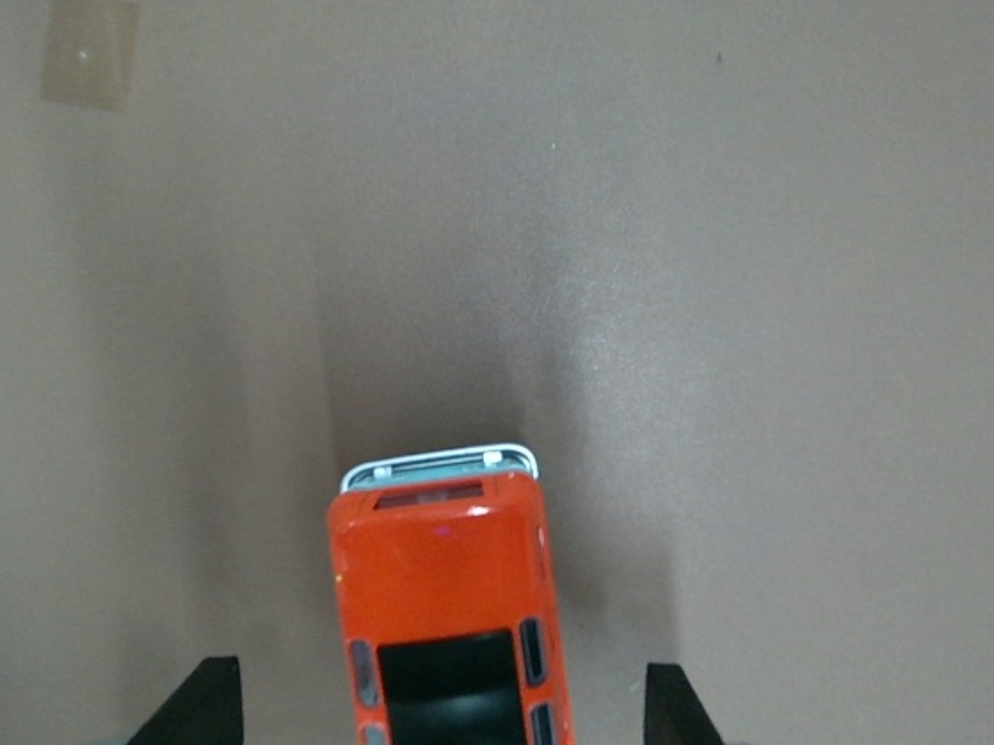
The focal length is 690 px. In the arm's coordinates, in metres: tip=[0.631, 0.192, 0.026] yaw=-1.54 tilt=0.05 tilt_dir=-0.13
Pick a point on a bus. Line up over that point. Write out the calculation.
Bus: at (452, 676)
Spot straight below the gripper: (449, 679)
Error right in the image ≈ 0.001 m
Error up in the image ≈ 0.013 m
Image right, in the arm's axes = (cos(yaw), sin(yaw)) = (cos(-1.54), sin(-1.54)) = (0.031, -1.000)
Image up, in the arm's axes = (-sin(yaw), cos(yaw)) = (1.000, 0.031)
Move = error right * image right + error up * image up = 0.001 * (0.031, -1.000) + 0.013 * (1.000, 0.031) = (0.013, -0.001) m
New position = tip + move = (0.631, 0.192) + (0.013, -0.001) = (0.644, 0.191) m
Length of the move = sqrt(0.013^2 + (-0.001)^2) = 0.013 m
Lined up before the move (within 0.02 m)? 0.013 < 0.02, so yes
